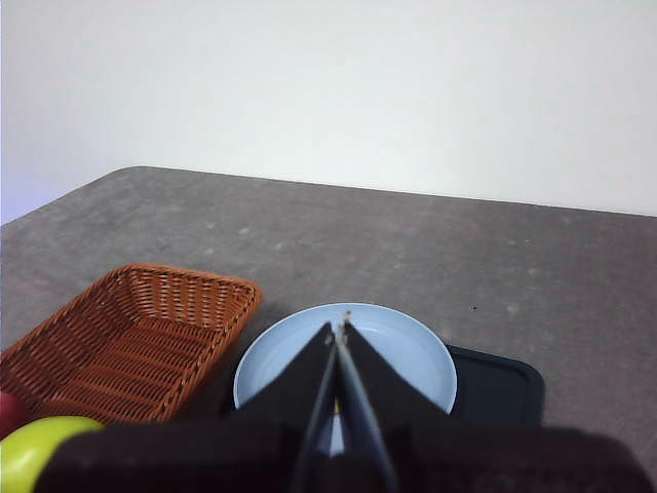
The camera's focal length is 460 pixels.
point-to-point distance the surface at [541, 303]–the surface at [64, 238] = 71.4 cm.
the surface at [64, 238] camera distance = 75.3 cm.
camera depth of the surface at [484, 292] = 55.5 cm.
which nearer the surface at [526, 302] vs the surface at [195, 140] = The surface at [526, 302].
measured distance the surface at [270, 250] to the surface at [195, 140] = 38.9 cm.
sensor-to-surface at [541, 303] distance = 52.9 cm.
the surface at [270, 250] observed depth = 67.5 cm.
